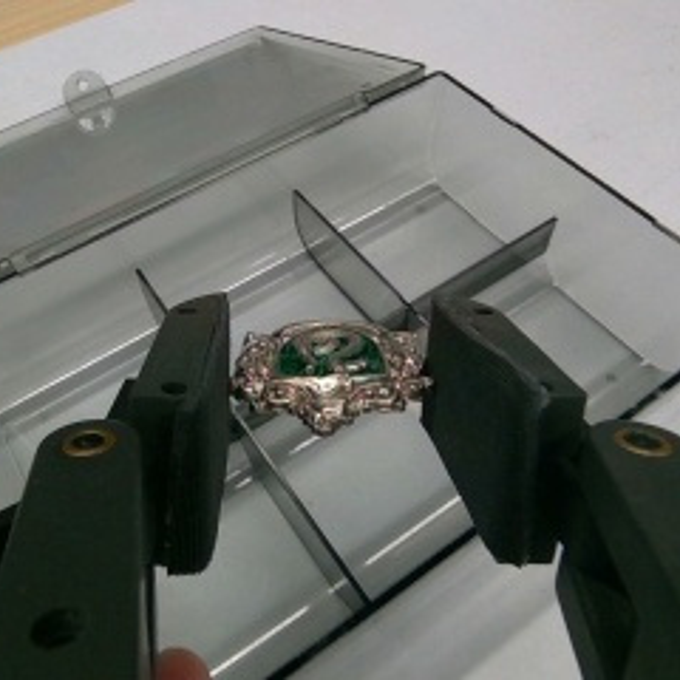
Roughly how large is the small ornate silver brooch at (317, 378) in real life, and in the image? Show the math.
Real size ≈ 3.0 cm
Edges: (233, 378), (426, 378)
Size in the image = 426 - 233 = 193 px
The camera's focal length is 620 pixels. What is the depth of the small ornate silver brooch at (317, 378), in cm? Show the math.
Depth = focal length * real size / size in the image = 620 * 3.0 / 193 = 9.6 cm
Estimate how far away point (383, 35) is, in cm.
29.6
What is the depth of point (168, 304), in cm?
21.0
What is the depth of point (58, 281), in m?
0.181
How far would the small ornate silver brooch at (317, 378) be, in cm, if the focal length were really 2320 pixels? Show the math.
Depth = focal length * real size / size in the image = 2320 * 3.0 / 193 = 36.1 cm
